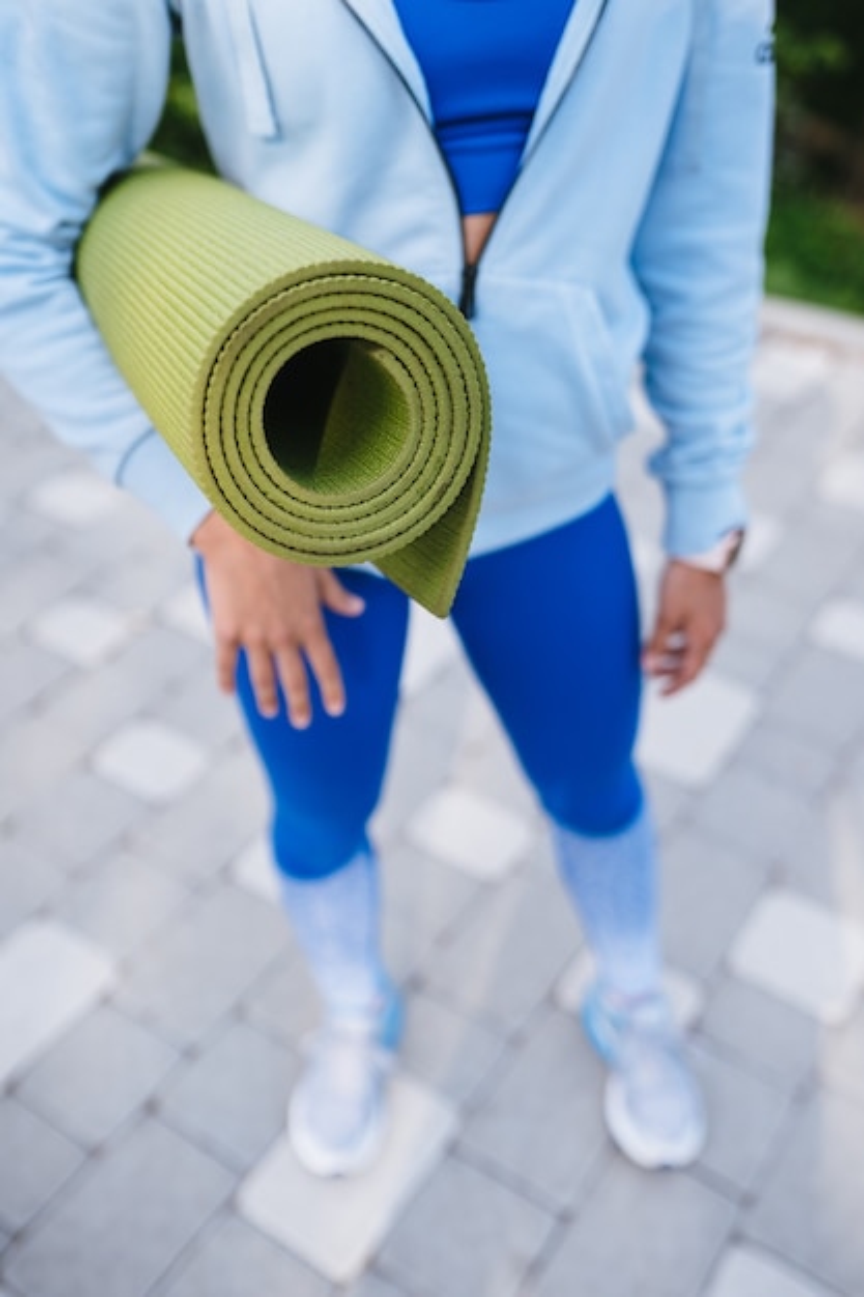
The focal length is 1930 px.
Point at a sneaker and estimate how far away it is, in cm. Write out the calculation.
Pixel: (344, 1092)
Edge pixels: (318, 1173), (392, 989)
Span in the image = √((392 − 318)² + (1173 − 989)²) = 198 px
Real span ≈ 23.1 cm
Depth = focal length × real span / span in the image = 1930 × 23.1 / 198 = 225.2 cm
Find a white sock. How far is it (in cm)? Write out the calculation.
Pixel: (616, 902)
Edge pixels: (601, 838), (637, 997)
Span in the image = √((637 − 601)² + (997 − 838)²) = 163 px
Real span ≈ 18.4 cm
Depth = focal length × real span / span in the image = 1930 × 18.4 / 163 = 217.9 cm
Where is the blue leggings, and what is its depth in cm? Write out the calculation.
Pixel: (521, 666)
Edge pixels: (272, 790), (637, 612)
Span in the image = √((637 − 272)² + (790 − 612)²) = 406 px
Real span ≈ 40.5 cm
Depth = focal length × real span / span in the image = 1930 × 40.5 / 406 = 192.5 cm
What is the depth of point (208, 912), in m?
2.569
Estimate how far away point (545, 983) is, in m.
2.442
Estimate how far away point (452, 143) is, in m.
1.647
